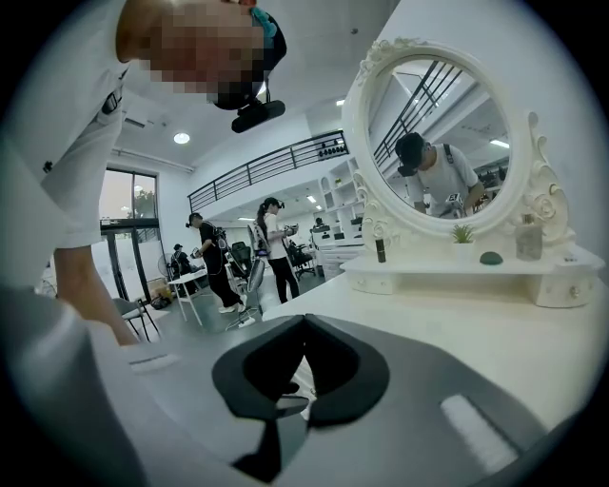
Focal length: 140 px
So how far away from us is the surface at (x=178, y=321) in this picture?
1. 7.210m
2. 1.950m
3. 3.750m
2

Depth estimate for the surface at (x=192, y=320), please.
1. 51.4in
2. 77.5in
2

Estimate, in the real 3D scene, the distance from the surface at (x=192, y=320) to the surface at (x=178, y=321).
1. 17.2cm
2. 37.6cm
2

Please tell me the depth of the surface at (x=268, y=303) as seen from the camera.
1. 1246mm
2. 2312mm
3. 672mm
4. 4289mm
2

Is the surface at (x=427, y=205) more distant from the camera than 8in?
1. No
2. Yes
2

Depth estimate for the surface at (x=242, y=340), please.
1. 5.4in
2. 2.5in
2

